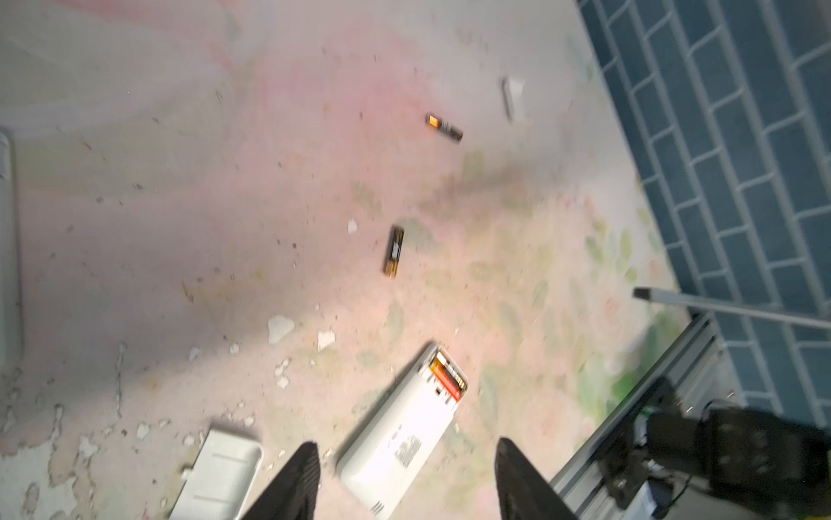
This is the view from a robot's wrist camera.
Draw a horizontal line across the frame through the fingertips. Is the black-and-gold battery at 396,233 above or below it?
above
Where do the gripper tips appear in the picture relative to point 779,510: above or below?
above
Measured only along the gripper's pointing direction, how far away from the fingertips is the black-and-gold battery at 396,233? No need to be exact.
0.20 m
